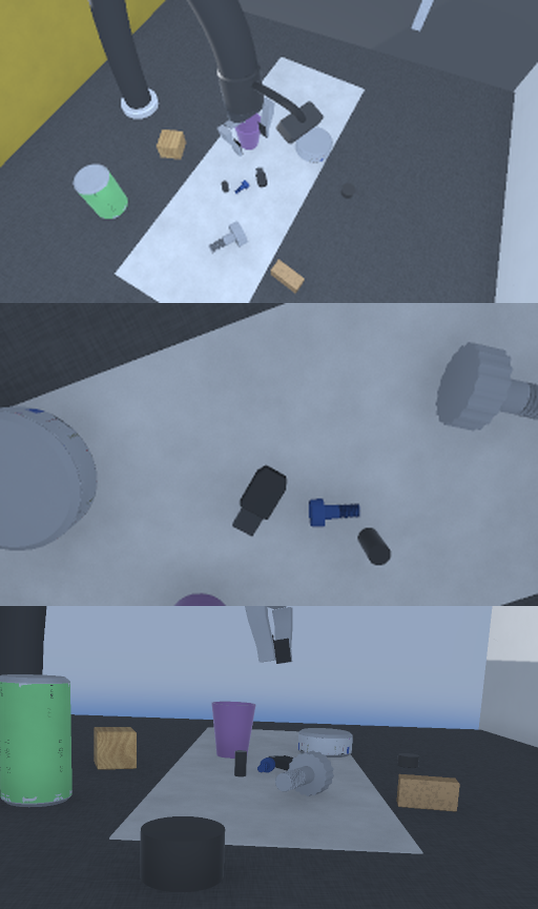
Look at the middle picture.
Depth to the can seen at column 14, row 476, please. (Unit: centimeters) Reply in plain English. The camera is 24.8 centimetres from the can seen at column 14, row 476.
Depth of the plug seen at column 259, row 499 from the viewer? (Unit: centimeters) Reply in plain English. 27.5 centimetres.
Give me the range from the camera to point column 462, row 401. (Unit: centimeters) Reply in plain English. Somewhere near 24.3 centimetres.
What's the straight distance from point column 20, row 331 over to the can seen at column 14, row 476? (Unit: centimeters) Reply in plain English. roughly 8.8 centimetres
